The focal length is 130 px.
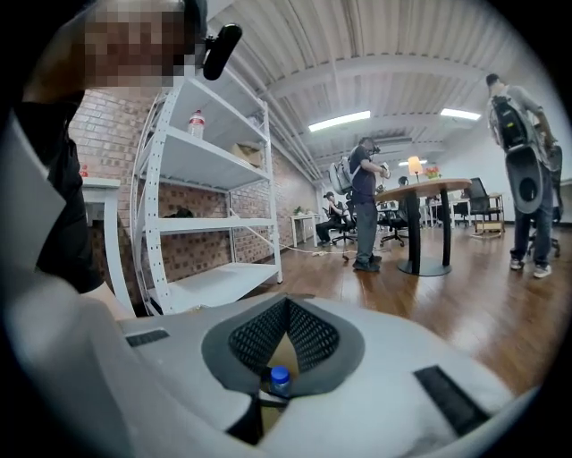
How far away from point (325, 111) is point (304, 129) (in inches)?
30.55

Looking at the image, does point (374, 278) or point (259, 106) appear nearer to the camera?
point (374, 278)

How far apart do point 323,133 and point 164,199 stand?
3.751m

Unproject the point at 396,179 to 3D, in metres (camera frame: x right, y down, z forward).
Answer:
(4.306, -1.774, 4.203)

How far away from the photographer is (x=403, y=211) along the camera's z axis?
6.253 ft

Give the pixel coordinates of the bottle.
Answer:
(279, 378)

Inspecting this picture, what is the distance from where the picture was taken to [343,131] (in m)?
2.979

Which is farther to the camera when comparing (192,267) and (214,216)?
(214,216)

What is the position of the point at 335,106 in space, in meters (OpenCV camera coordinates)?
(1.090, -2.570, 2.246)

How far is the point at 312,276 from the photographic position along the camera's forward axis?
1297 mm

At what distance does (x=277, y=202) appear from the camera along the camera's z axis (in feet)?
8.867

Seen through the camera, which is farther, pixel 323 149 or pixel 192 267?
pixel 323 149

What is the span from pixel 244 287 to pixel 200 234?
0.749 metres

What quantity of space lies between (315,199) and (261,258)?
15.505 ft

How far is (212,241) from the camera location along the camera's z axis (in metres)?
1.313

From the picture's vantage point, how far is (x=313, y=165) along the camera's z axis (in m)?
4.474

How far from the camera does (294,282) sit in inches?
47.70

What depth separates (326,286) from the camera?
1.044 m

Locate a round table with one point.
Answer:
(424,188)
